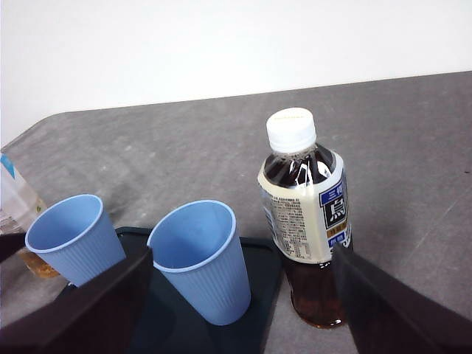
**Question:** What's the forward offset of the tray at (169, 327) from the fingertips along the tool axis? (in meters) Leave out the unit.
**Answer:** 0.160

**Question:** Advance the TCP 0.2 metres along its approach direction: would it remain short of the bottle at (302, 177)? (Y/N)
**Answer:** N.

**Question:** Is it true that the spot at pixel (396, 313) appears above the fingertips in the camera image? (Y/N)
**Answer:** N.

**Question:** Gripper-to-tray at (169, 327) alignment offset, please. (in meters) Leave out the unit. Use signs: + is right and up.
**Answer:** [-0.074, -0.198]

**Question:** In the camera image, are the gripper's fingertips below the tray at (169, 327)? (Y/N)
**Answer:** N.

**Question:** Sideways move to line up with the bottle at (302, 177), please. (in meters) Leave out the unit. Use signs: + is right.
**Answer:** 0.038

